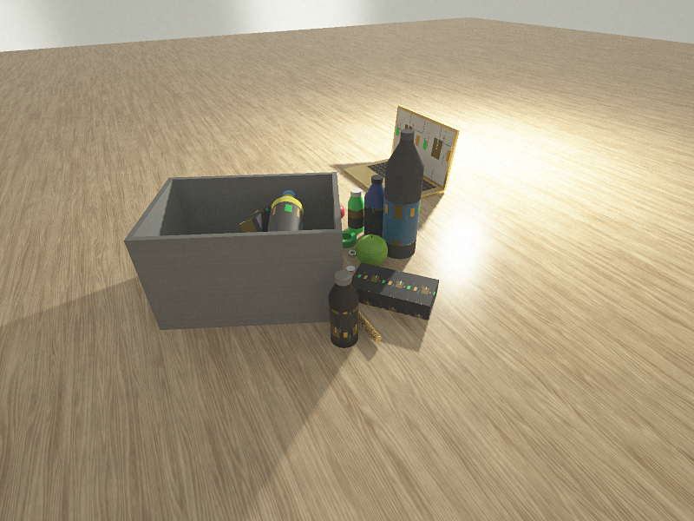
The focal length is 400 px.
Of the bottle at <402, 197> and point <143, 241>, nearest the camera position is point <143, 241>.
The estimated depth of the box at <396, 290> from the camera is 33.7 inches.
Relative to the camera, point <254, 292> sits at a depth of 30.6 inches.
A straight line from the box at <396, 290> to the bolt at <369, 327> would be 4.3 inches long.
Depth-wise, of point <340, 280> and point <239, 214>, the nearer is point <340, 280>.
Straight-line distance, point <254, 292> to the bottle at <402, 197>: 15.5 inches.
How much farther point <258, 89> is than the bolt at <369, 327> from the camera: 66.1 inches.
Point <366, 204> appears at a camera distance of 40.4 inches.
